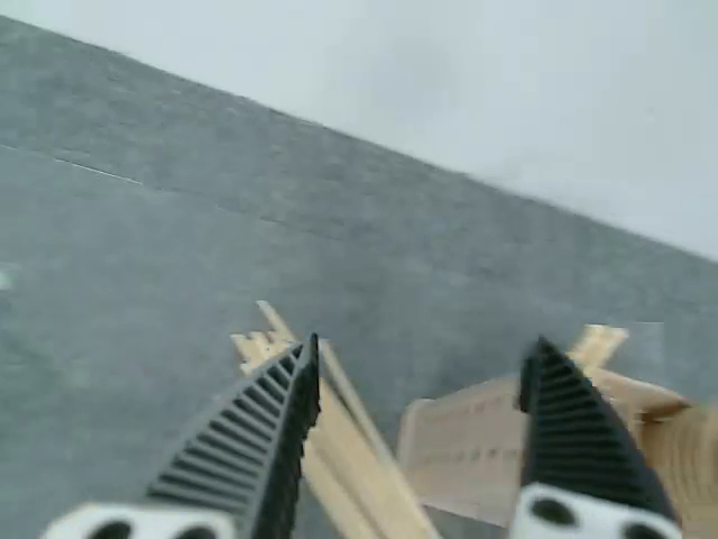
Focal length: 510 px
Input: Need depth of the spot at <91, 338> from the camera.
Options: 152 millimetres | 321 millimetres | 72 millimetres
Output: 321 millimetres
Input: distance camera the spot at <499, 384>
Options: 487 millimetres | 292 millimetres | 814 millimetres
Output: 292 millimetres
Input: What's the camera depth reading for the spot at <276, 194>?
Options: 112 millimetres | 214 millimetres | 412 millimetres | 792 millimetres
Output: 412 millimetres
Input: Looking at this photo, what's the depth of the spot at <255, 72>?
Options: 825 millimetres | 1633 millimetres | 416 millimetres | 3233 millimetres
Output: 416 millimetres
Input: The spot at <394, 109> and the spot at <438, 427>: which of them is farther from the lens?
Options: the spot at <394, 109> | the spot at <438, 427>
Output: the spot at <394, 109>
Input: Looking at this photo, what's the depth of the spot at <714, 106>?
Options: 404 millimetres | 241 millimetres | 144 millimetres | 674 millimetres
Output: 404 millimetres
